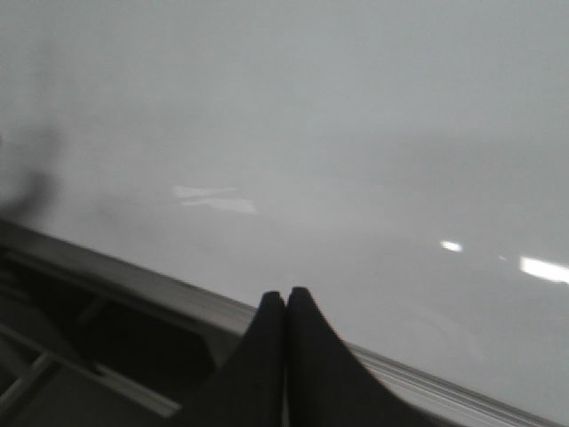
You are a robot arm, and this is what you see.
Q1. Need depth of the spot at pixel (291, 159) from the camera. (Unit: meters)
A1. Depth: 0.26 meters.

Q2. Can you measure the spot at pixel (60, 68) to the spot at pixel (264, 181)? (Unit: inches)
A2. They're about 8 inches apart.

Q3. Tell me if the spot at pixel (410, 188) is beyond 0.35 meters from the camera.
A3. no

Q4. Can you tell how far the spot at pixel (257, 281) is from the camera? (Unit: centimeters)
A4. Roughly 27 centimeters.

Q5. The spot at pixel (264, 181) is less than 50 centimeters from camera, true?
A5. yes

